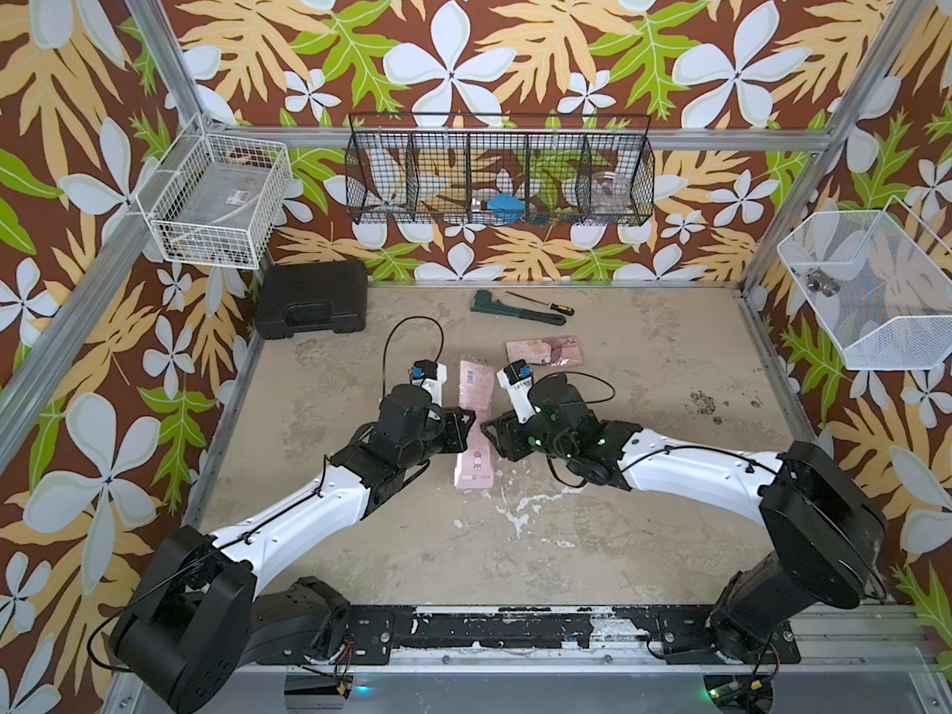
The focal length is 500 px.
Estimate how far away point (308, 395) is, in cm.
103.6
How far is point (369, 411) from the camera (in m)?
1.011
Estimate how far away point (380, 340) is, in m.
1.127
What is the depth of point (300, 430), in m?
0.986
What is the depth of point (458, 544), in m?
0.850
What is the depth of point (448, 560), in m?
0.834
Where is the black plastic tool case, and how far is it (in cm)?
(303, 296), 119.6 cm
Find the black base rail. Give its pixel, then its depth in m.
(321, 640), 0.650 m
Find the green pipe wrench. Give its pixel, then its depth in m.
(483, 301), 1.182 m
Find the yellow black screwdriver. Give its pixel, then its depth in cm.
(560, 308), 117.2 cm
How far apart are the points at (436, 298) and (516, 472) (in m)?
0.481
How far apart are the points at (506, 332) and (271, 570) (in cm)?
75.9
